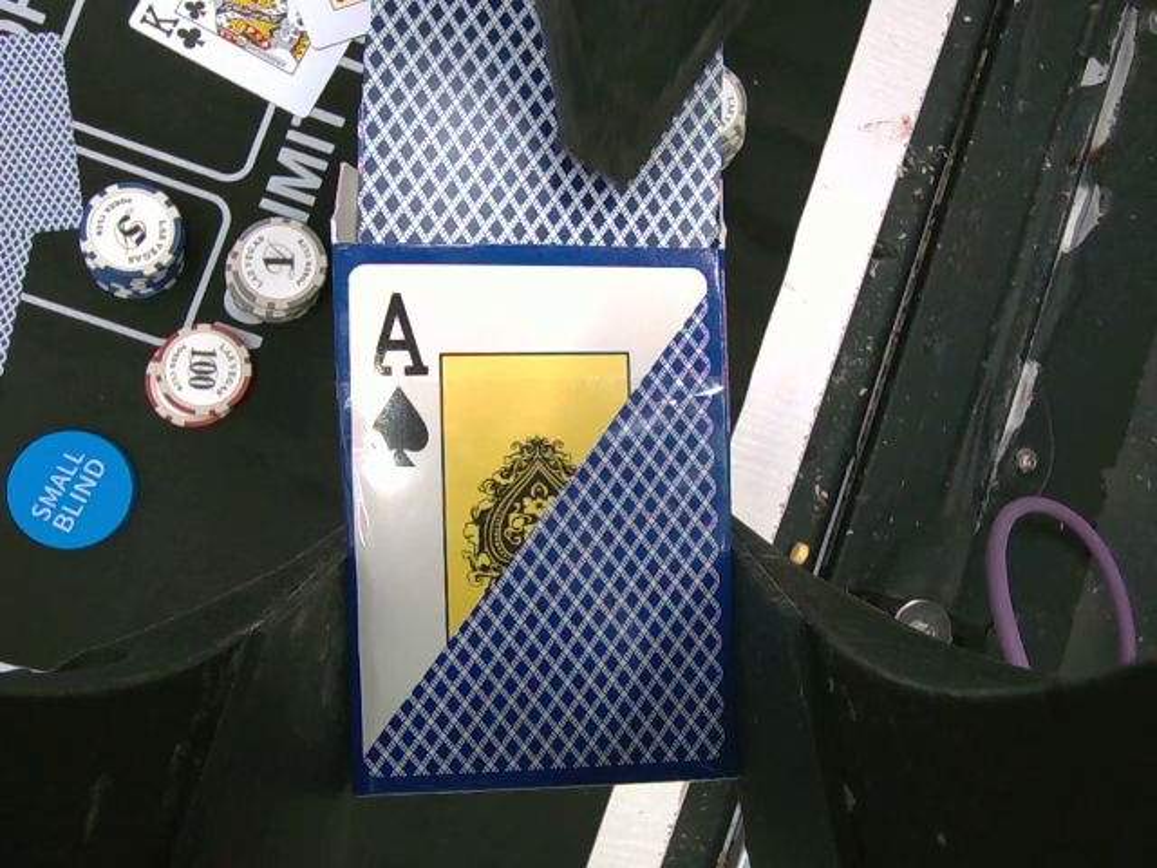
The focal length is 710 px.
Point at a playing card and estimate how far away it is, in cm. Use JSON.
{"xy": [255, 44], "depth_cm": 31.7}
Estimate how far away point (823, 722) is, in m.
0.08
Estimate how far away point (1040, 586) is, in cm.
34.5
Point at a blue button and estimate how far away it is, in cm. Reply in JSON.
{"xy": [69, 483], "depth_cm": 29.9}
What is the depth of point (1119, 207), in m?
0.36
